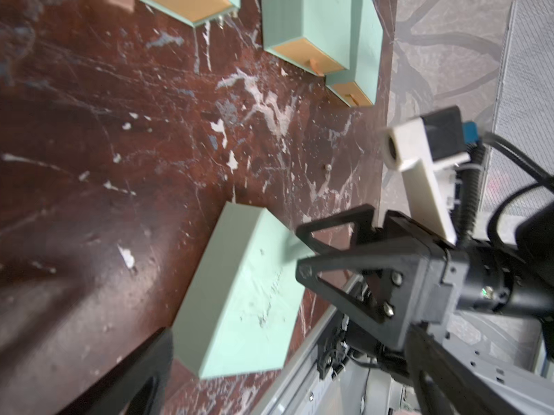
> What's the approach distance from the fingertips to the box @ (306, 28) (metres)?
approximately 0.130 metres
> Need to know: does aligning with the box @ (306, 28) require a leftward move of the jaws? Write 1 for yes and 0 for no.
0
